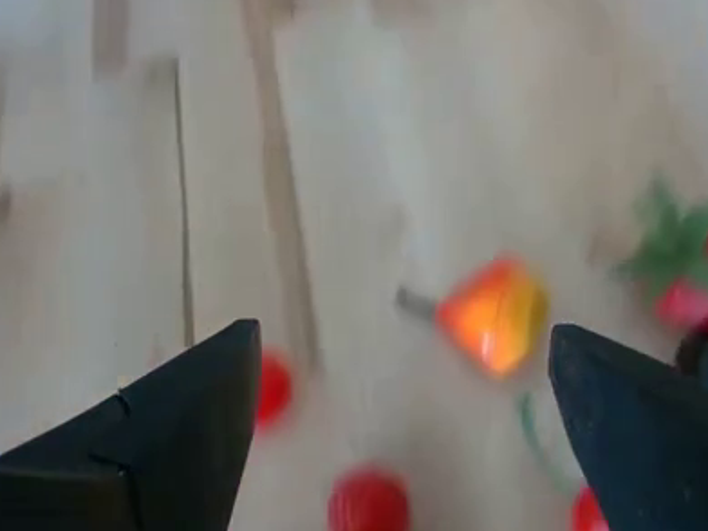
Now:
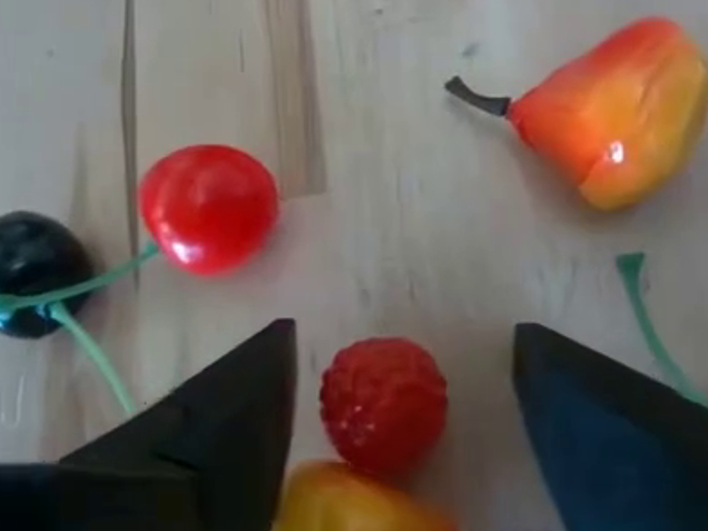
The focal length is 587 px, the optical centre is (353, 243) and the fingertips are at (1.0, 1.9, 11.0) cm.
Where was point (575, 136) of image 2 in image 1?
[468, 330]
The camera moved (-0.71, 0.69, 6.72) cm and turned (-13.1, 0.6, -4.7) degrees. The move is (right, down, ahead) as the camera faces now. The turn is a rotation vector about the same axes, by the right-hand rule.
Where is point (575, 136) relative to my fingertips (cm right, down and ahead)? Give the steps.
Match in image 1: (468, 330)
Lens distortion: small
Corrected for the turn = (468, 330) rotated by (13.1, -0.6, 4.7) degrees = (459, 204)
Shift in x = 459 - 575 = -116 px
Pixels from centre = 459 - 353 = 106 px
Depth = (focal length * move right - pixels from centre * move ahead) / shift = (587 * (-0.71) - 106 * 6.72) / (-116) = (-416.77 - 712.32) / (-116) = -1129.09 / (-116) = 9.7 cm
Right of the camera = (x - centre x) * depth / focal length = (575 - 353) * 9.7 / 587 = 3.7 cm
Down from the camera = (y - centre y) * depth / focal length = (136 - 243) * 9.7 / 587 = -1.8 cm
Offset = (right, down, depth) - fingertips = (3.7, -1.8, 9.7) - (1.0, 1.9, 11.0) = (2.7, -3.7, -1.3) cm
Would closing now pinch that exact spot? no
